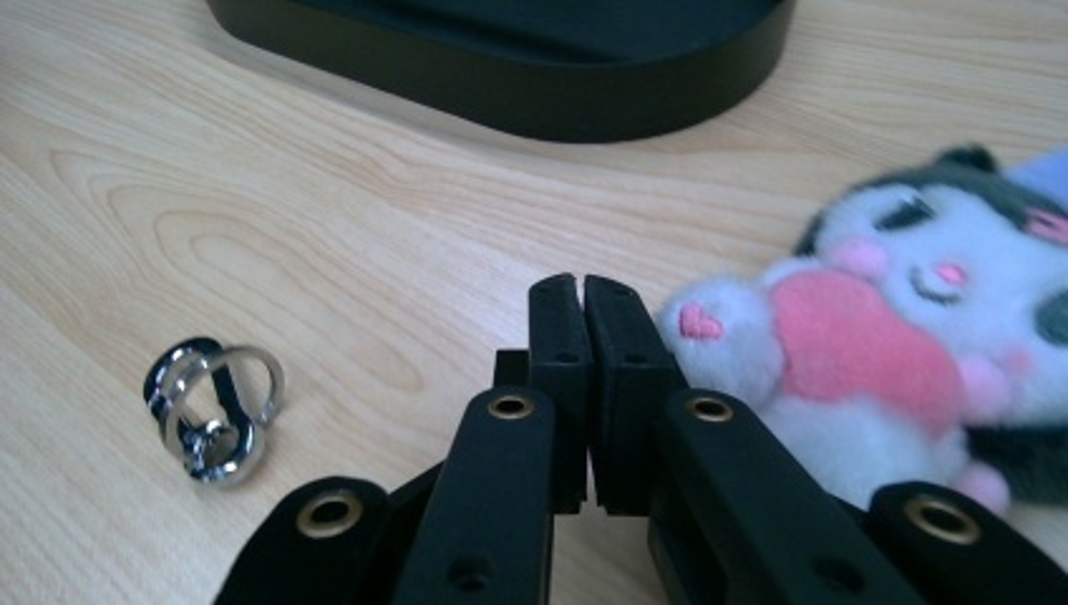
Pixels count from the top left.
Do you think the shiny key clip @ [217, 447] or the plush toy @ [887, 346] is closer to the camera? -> the plush toy
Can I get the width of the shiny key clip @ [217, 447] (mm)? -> 34 mm
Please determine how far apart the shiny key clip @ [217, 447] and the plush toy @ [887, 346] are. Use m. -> 0.143 m
